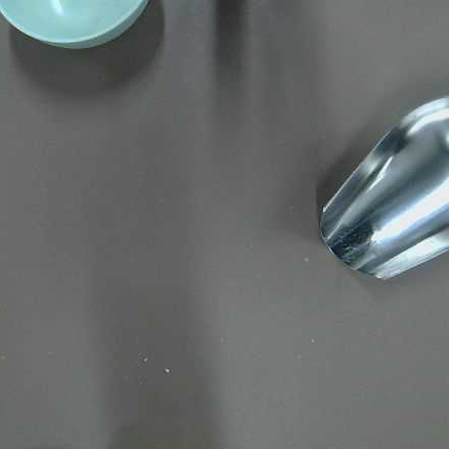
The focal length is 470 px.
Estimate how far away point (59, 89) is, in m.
0.404
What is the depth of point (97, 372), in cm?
39.2
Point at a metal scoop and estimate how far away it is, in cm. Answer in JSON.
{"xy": [407, 207], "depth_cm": 34.0}
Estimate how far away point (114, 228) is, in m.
0.394
